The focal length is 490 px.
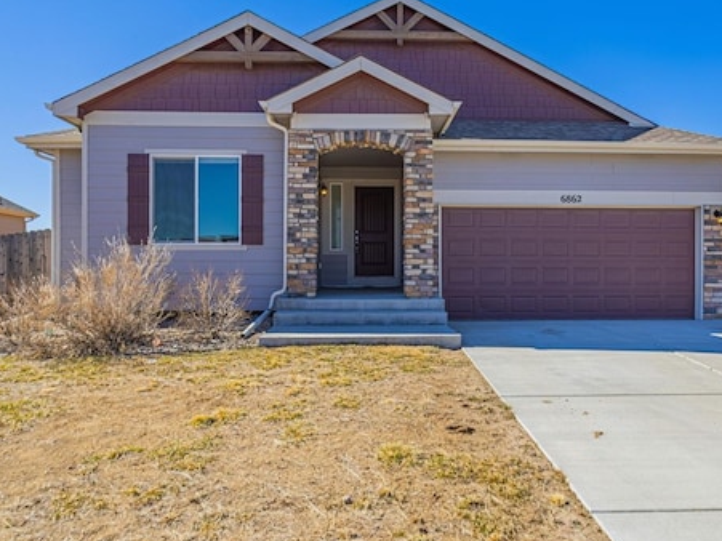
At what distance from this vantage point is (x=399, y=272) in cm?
1177

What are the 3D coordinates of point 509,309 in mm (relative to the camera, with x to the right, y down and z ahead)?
(2888, 752, 9359)

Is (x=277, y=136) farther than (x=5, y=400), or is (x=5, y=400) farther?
(x=277, y=136)

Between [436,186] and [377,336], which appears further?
[436,186]

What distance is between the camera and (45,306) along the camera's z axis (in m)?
7.06

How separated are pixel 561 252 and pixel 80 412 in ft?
26.7

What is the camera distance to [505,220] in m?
9.38

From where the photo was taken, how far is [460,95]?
1151 cm

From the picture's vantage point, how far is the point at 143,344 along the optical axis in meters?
7.12

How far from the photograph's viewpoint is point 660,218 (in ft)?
30.4

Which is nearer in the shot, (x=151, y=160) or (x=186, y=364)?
(x=186, y=364)

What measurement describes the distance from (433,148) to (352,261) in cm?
401

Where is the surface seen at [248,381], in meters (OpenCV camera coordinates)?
(-1.15, 1.15, 5.24)

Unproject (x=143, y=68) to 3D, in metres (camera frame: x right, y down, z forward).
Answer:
(-3.88, -3.64, 9.08)

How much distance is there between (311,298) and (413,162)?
9.66ft

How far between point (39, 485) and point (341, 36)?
11108 millimetres

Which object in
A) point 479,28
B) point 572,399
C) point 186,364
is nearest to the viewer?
point 572,399

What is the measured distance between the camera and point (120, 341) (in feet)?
22.5

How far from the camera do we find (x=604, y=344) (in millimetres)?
6892

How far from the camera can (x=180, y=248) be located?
920 centimetres

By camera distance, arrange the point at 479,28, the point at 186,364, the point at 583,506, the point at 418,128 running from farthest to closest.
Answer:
the point at 479,28
the point at 418,128
the point at 186,364
the point at 583,506

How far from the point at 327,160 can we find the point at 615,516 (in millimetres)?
9710

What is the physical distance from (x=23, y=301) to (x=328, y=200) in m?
6.33
